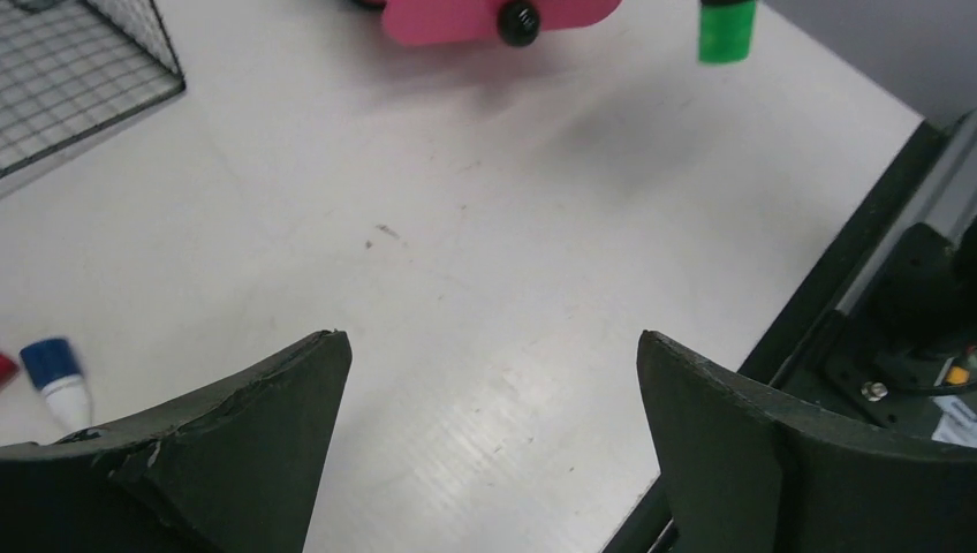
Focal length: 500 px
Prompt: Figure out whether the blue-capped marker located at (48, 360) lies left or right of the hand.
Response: Easy: left.

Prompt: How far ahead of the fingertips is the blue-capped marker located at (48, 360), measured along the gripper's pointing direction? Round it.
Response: That'd be 5 cm.

